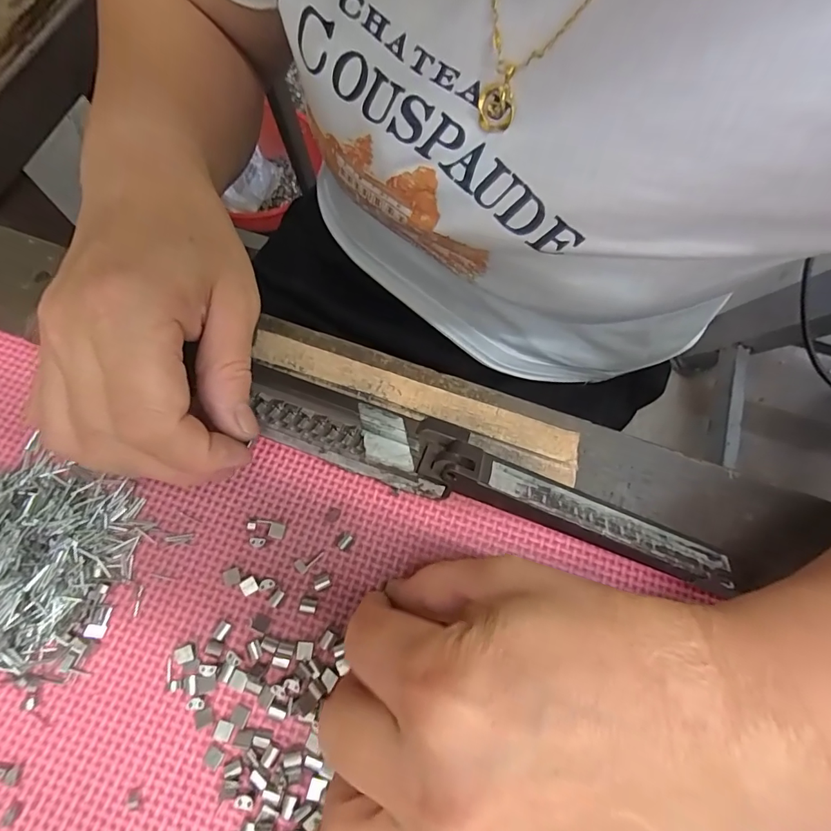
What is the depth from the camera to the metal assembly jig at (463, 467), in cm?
19.5
